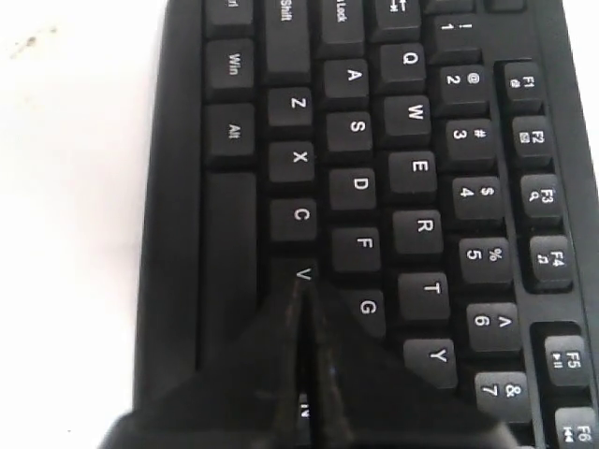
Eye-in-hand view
Query: Distance from camera: which is greater, the keyboard near (421,168) or point (20,108)?
Result: point (20,108)
Query: Distance from camera: which is greater, point (138,94) or point (528,423)?
Result: point (138,94)
Query: Distance from camera: which is greater, point (282,205) or point (87,99)?
Result: point (87,99)
Query: What's the range from the camera to point (481,48)? Answer in centimeters. A rough figure will do.
Result: 16
Query: What's the length of the vector from the keyboard near (421,168) to point (20,108)? Answer in centimeters. A rough figure will do.
Result: 15
Query: Depth of point (577,154) from the viewer? Answer in centimeters. A rough figure will do.
Result: 15
Query: Please estimate how far point (577,154) lies from point (87,99). Answer in centimeters. A rough figure will do.
Result: 17
Query: Find the distance between point (138,94) and point (481,48). Answer in centimeters. A rough figure will do.
Result: 12
